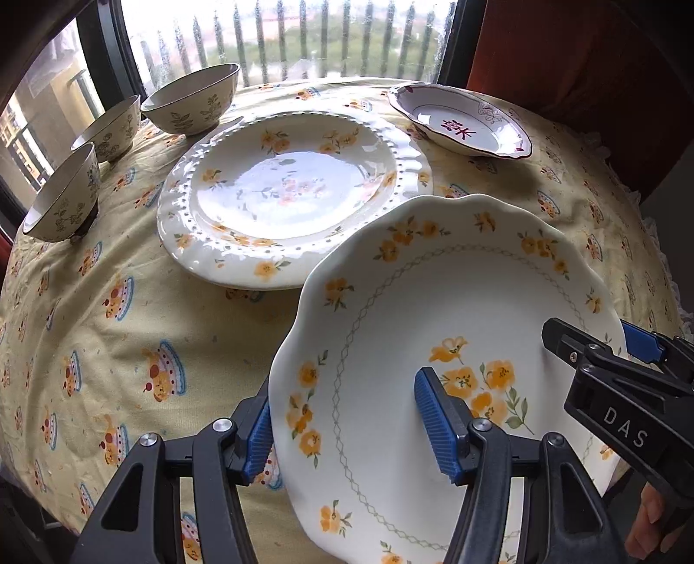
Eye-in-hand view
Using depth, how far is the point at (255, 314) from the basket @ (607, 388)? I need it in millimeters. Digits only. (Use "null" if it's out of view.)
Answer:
null
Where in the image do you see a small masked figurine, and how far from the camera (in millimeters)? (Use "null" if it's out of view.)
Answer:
null
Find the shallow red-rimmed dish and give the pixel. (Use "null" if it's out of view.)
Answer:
(459, 123)
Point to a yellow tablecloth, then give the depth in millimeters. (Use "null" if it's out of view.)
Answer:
(129, 339), 143 millimetres
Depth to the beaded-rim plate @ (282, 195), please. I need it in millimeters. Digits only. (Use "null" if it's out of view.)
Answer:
189
